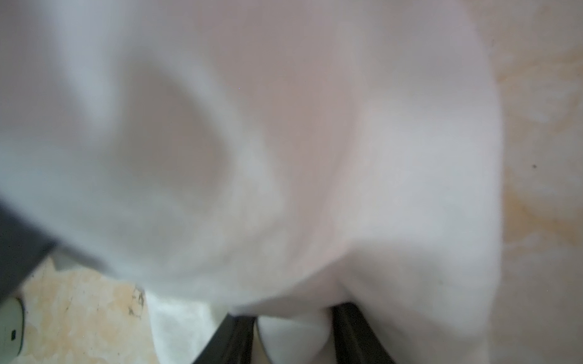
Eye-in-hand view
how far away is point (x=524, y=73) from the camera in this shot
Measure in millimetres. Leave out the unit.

85

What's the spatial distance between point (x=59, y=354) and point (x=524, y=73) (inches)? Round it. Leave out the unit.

14

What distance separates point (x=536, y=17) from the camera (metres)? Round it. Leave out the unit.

0.08

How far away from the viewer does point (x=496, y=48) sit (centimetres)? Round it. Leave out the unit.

9

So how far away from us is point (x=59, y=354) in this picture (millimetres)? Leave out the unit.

187

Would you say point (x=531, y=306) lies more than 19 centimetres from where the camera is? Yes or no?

no

